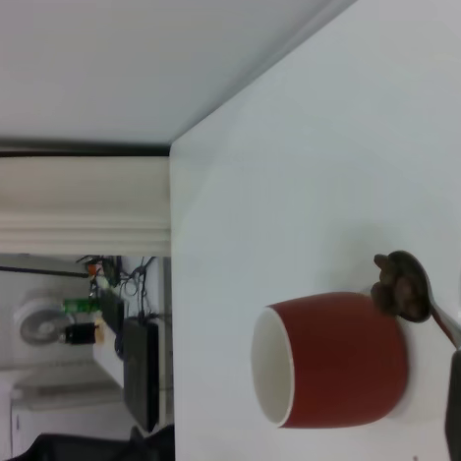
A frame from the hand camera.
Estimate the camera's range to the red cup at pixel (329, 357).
Roughly 376 mm from the viewpoint.

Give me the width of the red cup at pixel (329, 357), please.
Around 109 mm, I'd say.

